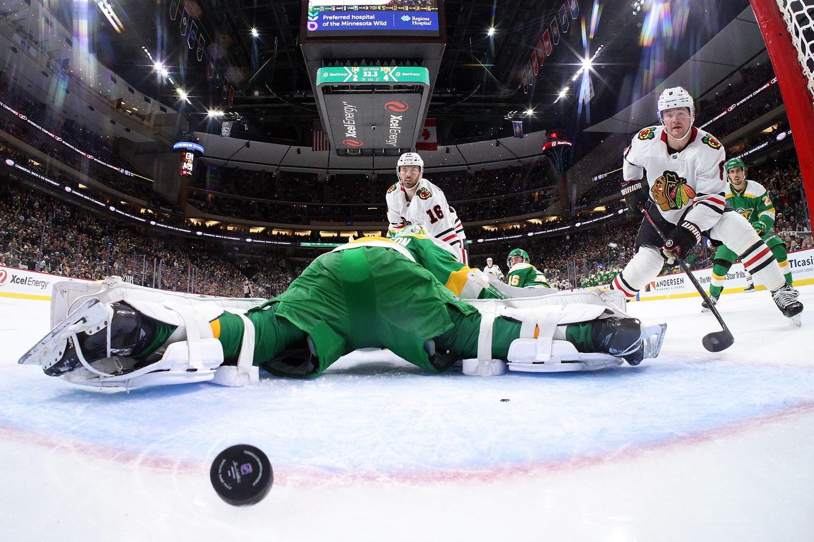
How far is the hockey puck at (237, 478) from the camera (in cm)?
59.9
